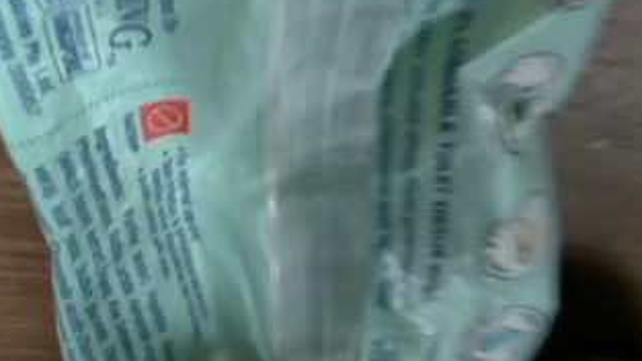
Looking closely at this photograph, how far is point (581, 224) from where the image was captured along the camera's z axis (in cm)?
14.2

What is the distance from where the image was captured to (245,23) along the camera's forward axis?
84 millimetres

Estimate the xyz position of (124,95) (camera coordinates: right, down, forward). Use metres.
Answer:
(-0.025, -0.011, 0.082)

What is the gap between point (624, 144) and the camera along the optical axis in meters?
0.13

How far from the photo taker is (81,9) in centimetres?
7.5

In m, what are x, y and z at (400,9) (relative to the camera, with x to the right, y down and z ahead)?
(0.010, -0.022, 0.086)

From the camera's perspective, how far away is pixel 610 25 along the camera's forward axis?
4.69 inches

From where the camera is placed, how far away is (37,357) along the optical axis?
0.374ft

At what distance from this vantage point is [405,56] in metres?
0.09

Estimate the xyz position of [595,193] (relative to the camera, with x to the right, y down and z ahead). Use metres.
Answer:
(0.053, 0.003, 0.139)

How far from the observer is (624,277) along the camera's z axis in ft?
0.51

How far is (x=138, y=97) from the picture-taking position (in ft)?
0.27
